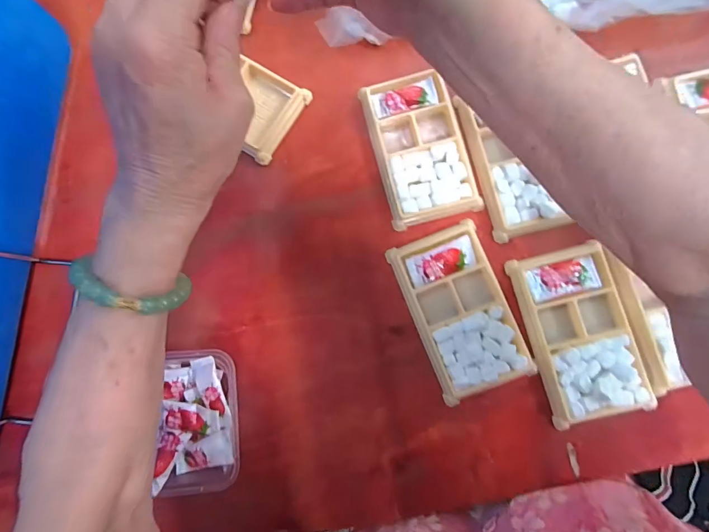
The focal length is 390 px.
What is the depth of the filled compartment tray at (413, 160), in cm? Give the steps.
Opposite edges: (402, 77), (440, 219)
Actual size ≈ 13.1 cm
Apparent size = √((440 − 402)² + (219 − 77)²) = 147 px
Distance from the camera = focal length × actual size ÷ apparent size = 390 × 13.1 ÷ 147 = 34.8 cm
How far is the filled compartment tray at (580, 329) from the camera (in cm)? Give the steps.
Opposite edges: (556, 251), (607, 416)
Actual size ≈ 14.0 cm
Apparent size = √((607 − 556)² + (416 − 251)²) = 173 px
Distance from the camera = focal length × actual size ÷ apparent size = 390 × 14.0 ÷ 173 = 31.6 cm
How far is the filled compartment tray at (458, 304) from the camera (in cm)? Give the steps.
Opposite edges: (430, 235), (493, 387)
Actual size ≈ 13.8 cm
Apparent size = √((493 − 430)² + (387 − 235)²) = 165 px
Distance from the camera = focal length × actual size ÷ apparent size = 390 × 13.8 ÷ 165 = 32.6 cm
